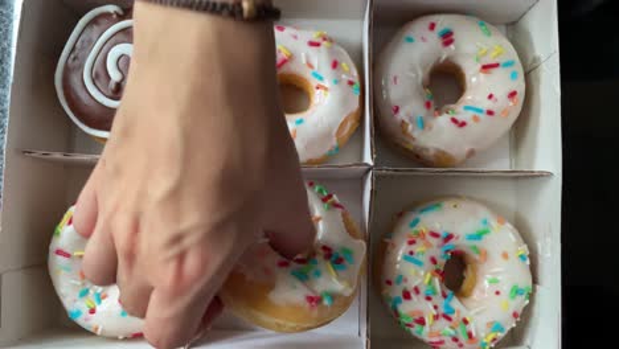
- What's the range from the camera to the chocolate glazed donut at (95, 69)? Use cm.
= 53
